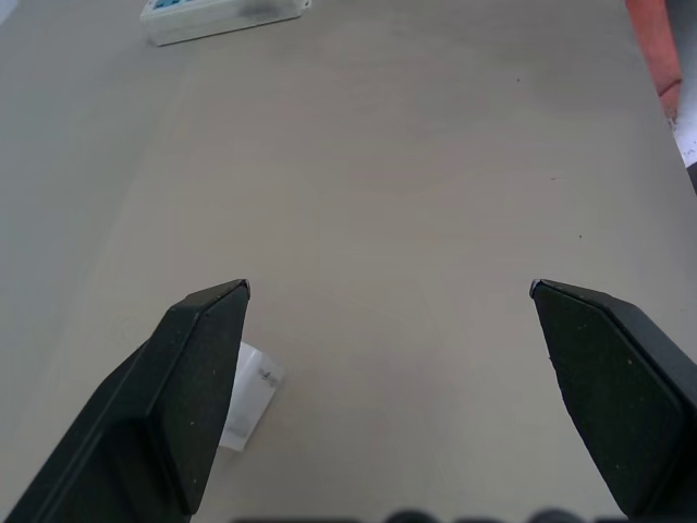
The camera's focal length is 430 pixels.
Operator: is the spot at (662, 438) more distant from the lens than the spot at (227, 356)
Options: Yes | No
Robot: No
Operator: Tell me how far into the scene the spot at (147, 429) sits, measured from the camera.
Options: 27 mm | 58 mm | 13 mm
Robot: 58 mm
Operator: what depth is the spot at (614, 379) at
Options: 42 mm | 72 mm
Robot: 72 mm
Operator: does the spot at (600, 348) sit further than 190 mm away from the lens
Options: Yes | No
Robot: No
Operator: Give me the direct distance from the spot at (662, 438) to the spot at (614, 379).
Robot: 12 mm
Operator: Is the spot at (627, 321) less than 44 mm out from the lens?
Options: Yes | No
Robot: No
